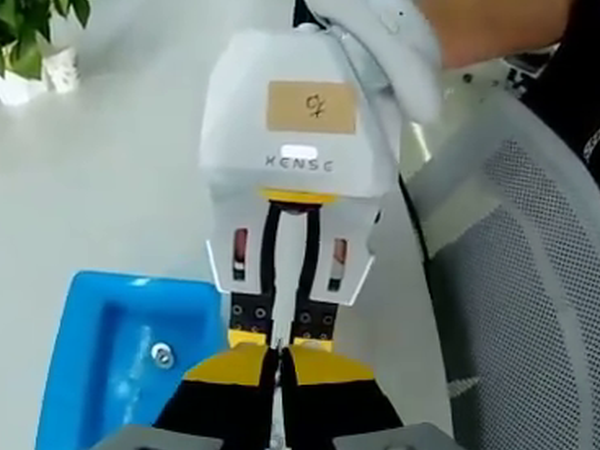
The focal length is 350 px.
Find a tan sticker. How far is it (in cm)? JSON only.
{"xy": [304, 106], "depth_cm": 9.4}
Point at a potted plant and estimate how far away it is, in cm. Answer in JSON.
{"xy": [13, 0], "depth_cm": 29.8}
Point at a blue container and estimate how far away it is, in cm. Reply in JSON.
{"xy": [108, 383], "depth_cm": 22.3}
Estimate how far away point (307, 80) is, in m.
0.095
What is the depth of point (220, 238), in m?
0.170
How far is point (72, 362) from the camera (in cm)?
20.6
